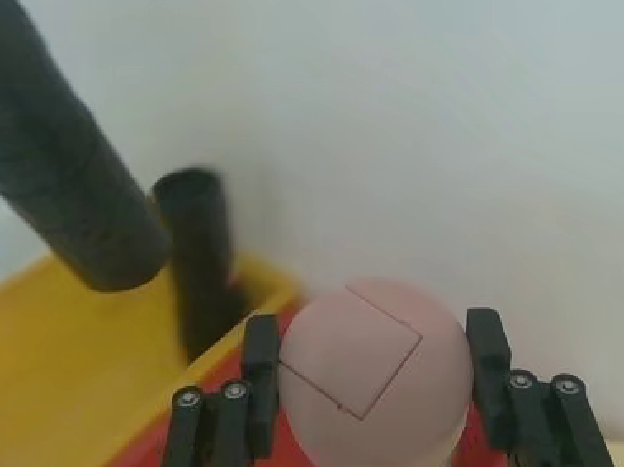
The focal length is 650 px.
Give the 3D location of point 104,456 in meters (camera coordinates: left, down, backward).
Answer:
(0.110, 0.119, -0.354)

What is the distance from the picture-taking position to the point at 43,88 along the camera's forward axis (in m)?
0.23

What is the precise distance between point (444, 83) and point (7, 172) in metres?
0.20

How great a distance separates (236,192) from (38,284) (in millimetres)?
158

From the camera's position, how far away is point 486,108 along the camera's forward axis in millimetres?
317

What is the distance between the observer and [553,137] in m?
0.30

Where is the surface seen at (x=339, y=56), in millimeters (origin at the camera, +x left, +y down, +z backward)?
(-15, -98, -355)

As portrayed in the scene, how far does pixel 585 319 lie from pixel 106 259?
248 mm

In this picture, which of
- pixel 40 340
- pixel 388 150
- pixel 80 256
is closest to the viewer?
pixel 80 256

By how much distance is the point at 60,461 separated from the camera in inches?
16.89

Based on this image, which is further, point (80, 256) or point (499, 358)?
point (80, 256)

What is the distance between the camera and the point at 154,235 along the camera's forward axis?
0.30m

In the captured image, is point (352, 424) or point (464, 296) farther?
point (464, 296)

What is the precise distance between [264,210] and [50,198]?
21.9 cm

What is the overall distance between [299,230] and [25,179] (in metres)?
0.23

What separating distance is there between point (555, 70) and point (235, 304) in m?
0.26

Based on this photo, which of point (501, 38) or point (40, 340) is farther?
point (40, 340)

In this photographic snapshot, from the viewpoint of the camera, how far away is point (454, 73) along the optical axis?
317 millimetres

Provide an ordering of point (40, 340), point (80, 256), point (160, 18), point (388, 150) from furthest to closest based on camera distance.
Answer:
point (40, 340) > point (160, 18) > point (388, 150) > point (80, 256)

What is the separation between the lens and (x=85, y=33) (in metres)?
0.48

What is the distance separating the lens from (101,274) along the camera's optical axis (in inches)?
11.31

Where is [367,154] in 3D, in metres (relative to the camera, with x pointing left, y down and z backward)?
(-0.033, -0.047, -0.380)

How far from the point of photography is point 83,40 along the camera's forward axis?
0.48m
